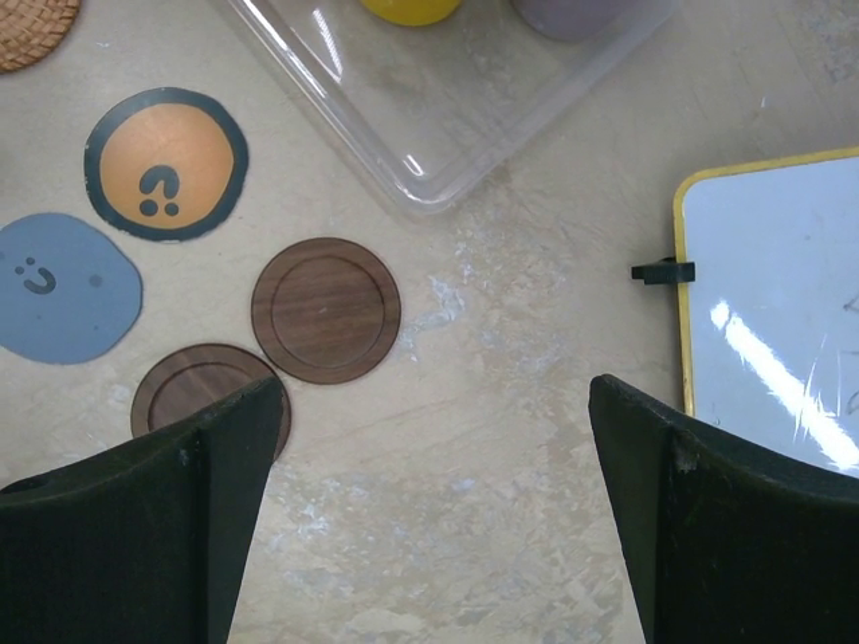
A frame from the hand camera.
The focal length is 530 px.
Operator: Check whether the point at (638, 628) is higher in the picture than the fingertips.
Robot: No.
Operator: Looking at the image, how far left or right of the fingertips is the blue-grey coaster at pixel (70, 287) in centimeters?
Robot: 20.6 centimetres left.
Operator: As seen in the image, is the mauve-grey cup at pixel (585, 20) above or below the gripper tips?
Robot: Above.
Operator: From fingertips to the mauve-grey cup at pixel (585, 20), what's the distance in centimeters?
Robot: 28.4 centimetres.
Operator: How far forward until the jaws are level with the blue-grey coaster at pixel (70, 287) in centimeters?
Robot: 12.1 centimetres.
